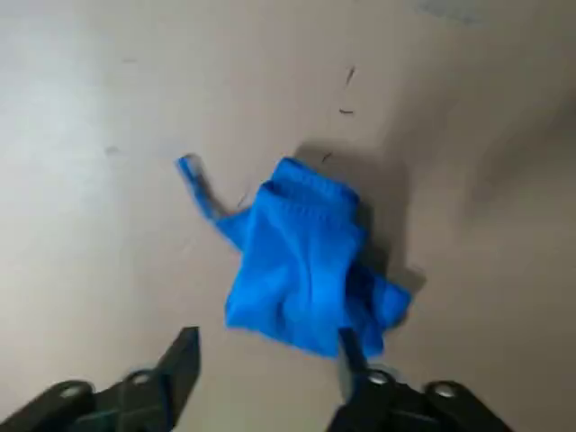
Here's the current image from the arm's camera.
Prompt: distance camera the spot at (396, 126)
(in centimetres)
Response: 19.9

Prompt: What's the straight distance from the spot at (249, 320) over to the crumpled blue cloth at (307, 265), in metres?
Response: 0.065

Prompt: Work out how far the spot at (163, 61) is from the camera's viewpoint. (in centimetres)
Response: 19.0

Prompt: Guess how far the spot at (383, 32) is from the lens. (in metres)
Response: 0.175

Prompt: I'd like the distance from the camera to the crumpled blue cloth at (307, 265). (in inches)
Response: 7.9

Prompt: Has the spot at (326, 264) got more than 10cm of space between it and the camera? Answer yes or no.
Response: yes

